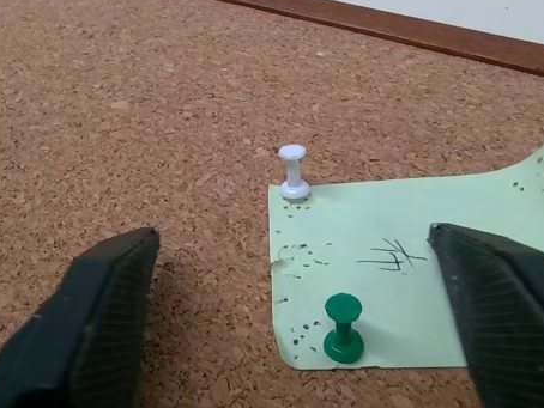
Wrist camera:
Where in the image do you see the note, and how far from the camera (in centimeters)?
411,299, 10.1 centimetres

